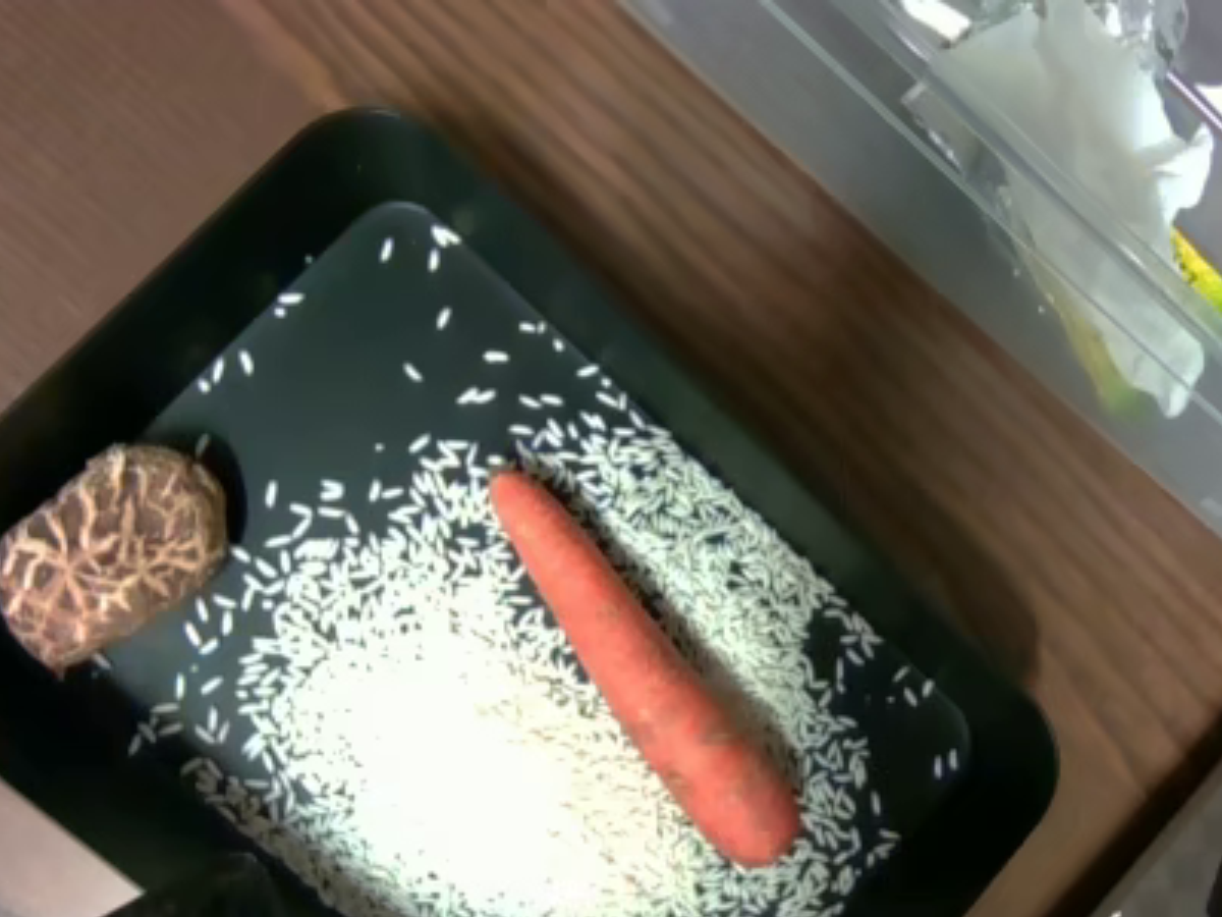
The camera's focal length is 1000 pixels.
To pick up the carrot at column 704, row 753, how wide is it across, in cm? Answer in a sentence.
The physical width of the carrot at column 704, row 753 comes out to 2.3 cm.

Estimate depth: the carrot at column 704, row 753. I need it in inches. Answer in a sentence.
Looking through the camera, the carrot at column 704, row 753 is about 10.9 in away.

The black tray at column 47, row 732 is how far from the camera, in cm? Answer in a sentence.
The z-distance from the camera to the black tray at column 47, row 732 is 26.5 cm.

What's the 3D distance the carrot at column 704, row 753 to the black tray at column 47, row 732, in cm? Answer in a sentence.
The segment joining the carrot at column 704, row 753 and the black tray at column 47, row 732 has a length of 17.8 cm.

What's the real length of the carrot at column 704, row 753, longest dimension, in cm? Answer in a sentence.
The estimate for the length of the carrot at column 704, row 753 is 13.5 cm.

